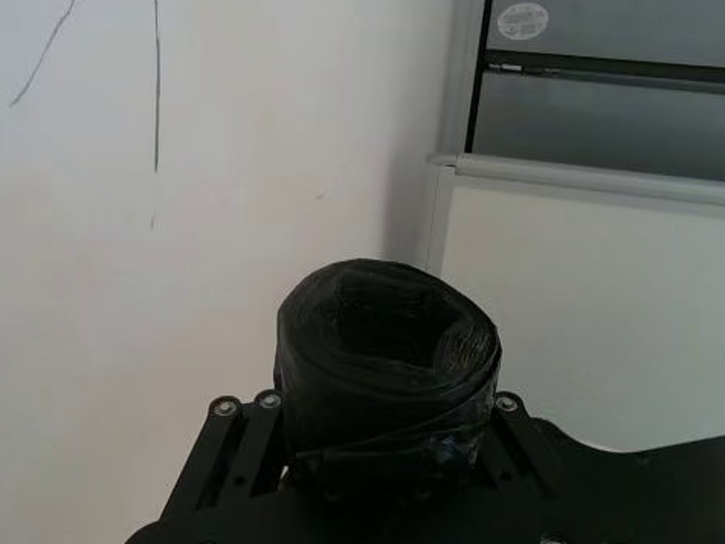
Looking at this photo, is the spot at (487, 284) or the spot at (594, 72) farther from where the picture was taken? spot at (594, 72)
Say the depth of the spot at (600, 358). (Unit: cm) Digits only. 75.2
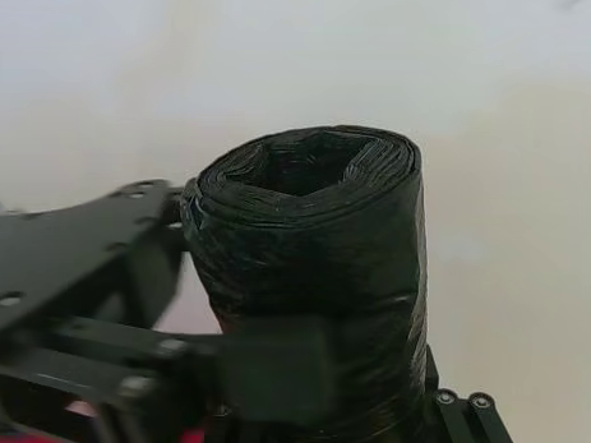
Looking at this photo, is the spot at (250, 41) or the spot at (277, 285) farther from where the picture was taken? spot at (250, 41)
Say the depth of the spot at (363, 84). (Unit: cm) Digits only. 25.4
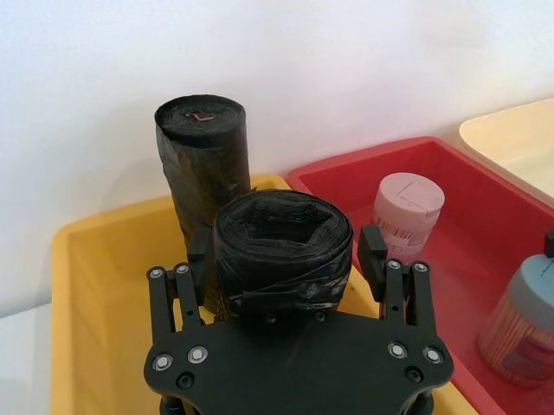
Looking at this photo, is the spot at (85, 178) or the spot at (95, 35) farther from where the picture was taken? spot at (85, 178)
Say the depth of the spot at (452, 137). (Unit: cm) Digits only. 41.7
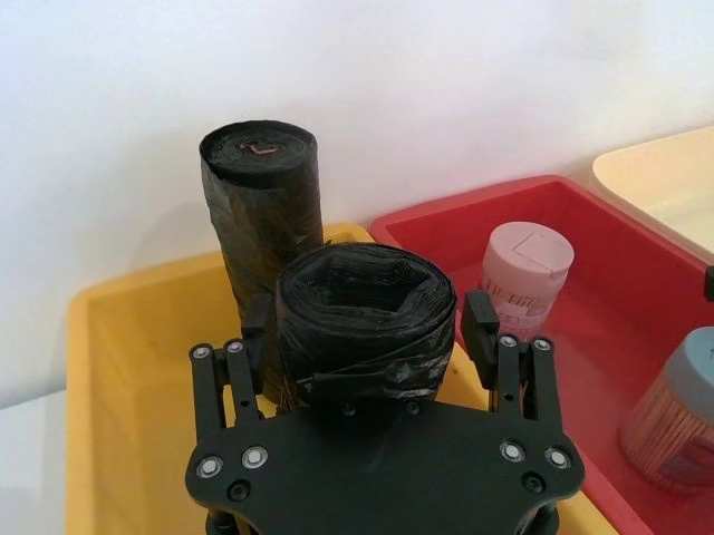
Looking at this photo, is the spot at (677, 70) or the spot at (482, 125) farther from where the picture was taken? spot at (677, 70)
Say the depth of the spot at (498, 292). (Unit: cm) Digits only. 28.1
